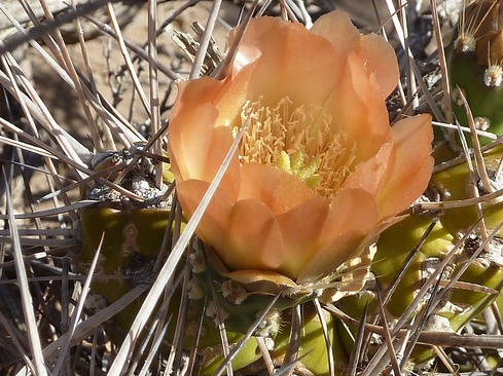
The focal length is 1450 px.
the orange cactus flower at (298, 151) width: 4.4 cm
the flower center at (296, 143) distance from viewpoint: 23.4 cm
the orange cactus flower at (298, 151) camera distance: 23.4 cm
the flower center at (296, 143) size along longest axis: 2.0 cm
